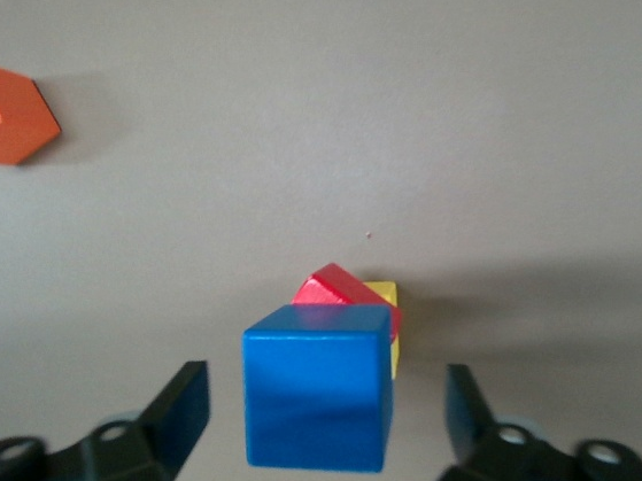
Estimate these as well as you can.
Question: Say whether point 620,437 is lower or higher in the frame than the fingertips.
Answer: Point 620,437 is lower in the frame.

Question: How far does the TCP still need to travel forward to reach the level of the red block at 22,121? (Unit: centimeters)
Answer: Approx. 14 centimeters.

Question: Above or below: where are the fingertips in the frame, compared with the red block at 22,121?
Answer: In the frame, the fingertips are below the red block at 22,121.

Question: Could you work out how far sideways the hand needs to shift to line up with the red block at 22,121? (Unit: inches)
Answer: It comes to 8 inches to the left.

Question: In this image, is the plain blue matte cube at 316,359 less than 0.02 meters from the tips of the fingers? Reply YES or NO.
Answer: NO

